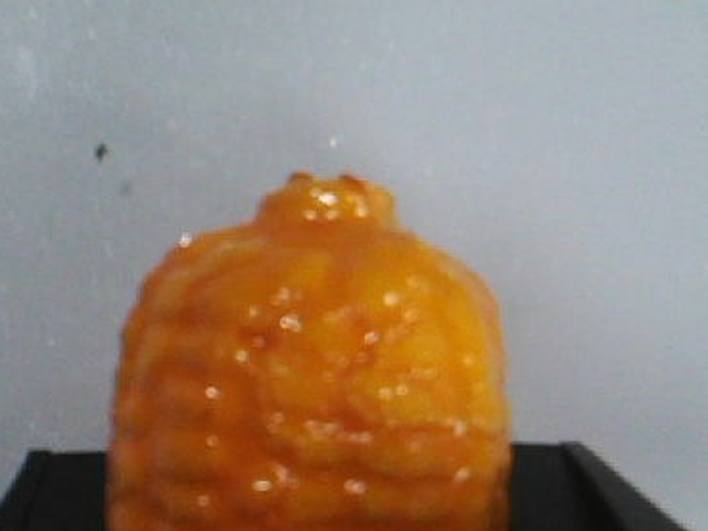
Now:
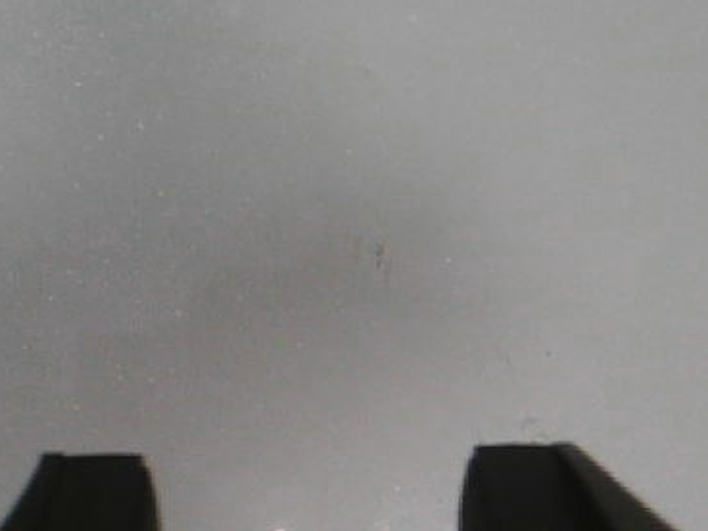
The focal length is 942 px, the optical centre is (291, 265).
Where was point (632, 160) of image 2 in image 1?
out of view
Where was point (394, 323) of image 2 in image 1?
out of view
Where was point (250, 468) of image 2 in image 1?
out of view
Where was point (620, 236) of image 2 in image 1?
out of view
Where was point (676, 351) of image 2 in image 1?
out of view
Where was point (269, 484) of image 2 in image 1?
out of view
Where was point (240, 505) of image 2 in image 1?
out of view
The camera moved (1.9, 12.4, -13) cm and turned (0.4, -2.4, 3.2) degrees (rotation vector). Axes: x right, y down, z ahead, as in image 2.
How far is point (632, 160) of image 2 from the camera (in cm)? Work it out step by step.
Match in image 1: out of view, so can't triangulate
Depth by eye ≈ 26.4 cm
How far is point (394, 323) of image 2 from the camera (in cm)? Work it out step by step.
Match in image 1: out of view, so can't triangulate
Depth by eye ≈ 26.2 cm
